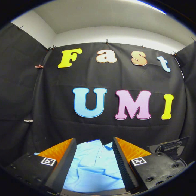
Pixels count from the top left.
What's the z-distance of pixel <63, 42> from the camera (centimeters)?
103.5 centimeters
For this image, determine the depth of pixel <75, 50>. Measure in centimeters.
96.6 centimeters
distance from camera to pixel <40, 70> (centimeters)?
91.8 centimeters
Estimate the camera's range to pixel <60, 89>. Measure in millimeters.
888 millimeters
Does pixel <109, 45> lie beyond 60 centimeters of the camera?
yes
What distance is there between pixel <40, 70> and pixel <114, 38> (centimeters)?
113.6 centimeters
